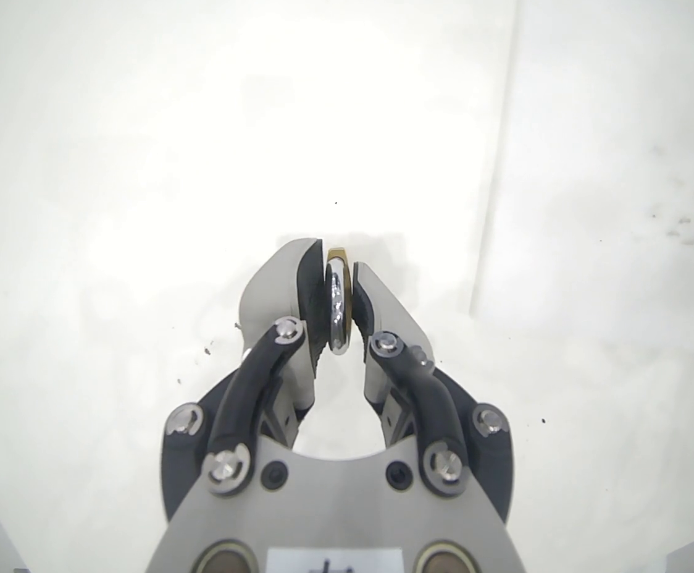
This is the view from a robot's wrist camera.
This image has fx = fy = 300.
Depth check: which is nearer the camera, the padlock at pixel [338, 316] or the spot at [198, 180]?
The padlock at pixel [338, 316].

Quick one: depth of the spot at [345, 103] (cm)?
14.6 cm.

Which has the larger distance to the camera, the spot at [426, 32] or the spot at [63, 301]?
The spot at [63, 301].

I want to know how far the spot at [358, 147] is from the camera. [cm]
15.0 cm.

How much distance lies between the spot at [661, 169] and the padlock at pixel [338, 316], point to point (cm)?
19.8 cm.

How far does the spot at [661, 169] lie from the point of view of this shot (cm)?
14.9 cm.

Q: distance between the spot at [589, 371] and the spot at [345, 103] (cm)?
20.4 cm.

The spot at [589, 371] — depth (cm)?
17.0 cm.

